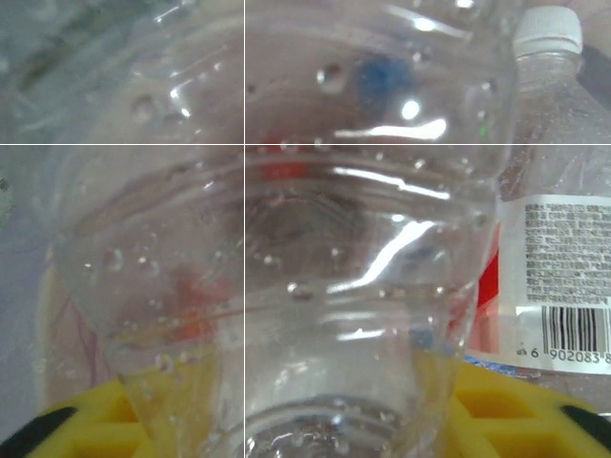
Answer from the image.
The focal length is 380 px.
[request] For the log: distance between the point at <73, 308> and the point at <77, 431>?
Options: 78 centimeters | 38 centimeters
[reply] 38 centimeters
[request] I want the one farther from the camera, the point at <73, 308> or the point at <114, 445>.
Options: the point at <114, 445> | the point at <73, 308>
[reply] the point at <73, 308>
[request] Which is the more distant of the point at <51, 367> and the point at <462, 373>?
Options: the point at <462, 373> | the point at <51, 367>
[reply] the point at <51, 367>
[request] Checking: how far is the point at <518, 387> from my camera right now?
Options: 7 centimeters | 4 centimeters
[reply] 7 centimeters
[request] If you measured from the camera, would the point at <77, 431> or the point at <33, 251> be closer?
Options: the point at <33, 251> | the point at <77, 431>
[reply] the point at <77, 431>
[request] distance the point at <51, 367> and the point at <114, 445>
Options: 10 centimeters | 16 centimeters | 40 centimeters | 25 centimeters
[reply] 40 centimeters
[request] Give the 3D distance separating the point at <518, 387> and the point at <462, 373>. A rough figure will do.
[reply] 1 centimeter
